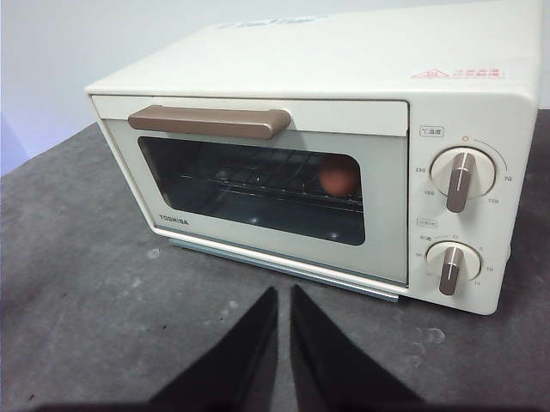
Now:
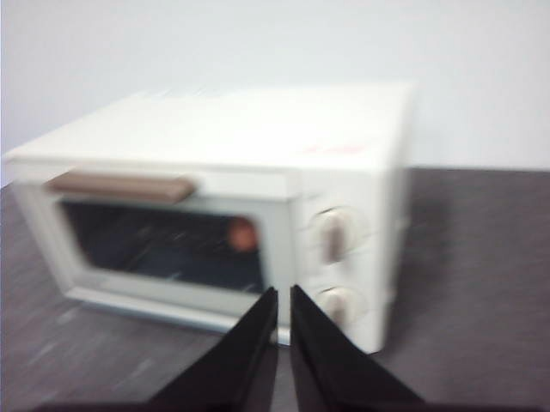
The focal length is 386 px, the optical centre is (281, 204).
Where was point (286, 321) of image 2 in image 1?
[381, 272]
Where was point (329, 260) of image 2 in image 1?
[448, 208]
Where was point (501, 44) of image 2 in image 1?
out of view
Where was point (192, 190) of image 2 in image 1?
[286, 124]
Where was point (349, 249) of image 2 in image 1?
[474, 196]
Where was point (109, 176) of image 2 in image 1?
[194, 109]
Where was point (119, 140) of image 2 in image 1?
[202, 69]
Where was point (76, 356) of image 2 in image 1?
[164, 292]
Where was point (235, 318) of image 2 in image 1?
[322, 266]
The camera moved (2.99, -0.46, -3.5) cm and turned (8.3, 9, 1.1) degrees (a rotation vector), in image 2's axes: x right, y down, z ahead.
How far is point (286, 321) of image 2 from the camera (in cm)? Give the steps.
Match in image 1: (381, 272)
Lens distortion: small
With the camera's turn undone = (381, 272) rotated by (-8.3, -9, -1.1) degrees = (322, 327)
Parallax in x = 322 - 286 = 36 px
Pixels from centre = 322 - 281 = 41 px
Depth = (focal length * move right - pixels from centre * move ahead) / parallax = (386 * 2.99 - 41 * (-3.5)) / 36 = (1154.14 - (-143.5)) / 36 = 1297.64 / 36 = 36.0 cm
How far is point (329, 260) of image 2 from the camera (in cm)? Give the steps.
Match in image 1: (448, 208)
Lens distortion: small
With the camera's turn undone = (448, 208) rotated by (-8.3, -9, -1.1) degrees = (382, 260)
Parallax in x = 382 - 329 = 53 px
Pixels from centre = 382 - 281 = 101 px
Depth = (focal length * move right - pixels from centre * move ahead) / parallax = (386 * 2.99 - 101 * (-3.5)) / 53 = (1154.14 - (-353.5)) / 53 = 1507.64 / 53 = 28.4 cm
